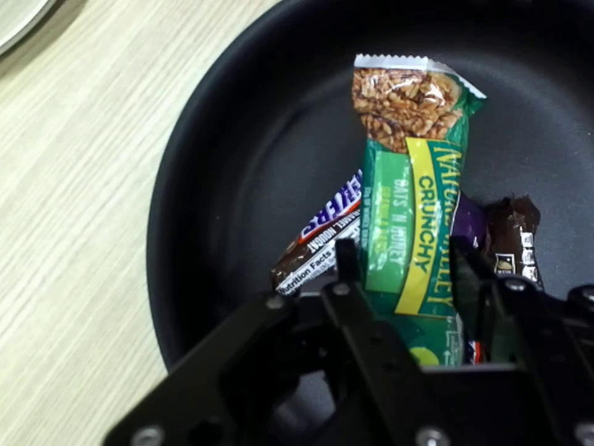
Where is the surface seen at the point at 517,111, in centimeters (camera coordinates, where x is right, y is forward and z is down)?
(12.8, 25.8, -6.5)

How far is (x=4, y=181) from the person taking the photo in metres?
0.27

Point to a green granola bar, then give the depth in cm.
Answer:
(409, 211), 15.7 cm

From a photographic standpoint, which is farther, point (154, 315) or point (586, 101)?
point (586, 101)

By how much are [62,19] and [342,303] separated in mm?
263

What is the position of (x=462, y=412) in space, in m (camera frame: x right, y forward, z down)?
(0.031, 0.083, 0.035)

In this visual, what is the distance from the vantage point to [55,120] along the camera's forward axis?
274mm

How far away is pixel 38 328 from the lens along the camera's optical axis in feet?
0.87

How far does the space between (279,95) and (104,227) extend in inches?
4.95

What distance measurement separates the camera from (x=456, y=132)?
163mm

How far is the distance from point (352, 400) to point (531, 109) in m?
0.23

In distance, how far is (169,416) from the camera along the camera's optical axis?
8.4cm

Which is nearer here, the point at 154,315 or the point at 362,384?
the point at 362,384

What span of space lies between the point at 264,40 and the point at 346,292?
0.14 metres

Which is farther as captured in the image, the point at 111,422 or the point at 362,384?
the point at 111,422

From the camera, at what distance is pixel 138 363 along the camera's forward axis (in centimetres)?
26.0

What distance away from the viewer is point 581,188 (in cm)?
25.2

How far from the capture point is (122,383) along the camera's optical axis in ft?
0.85
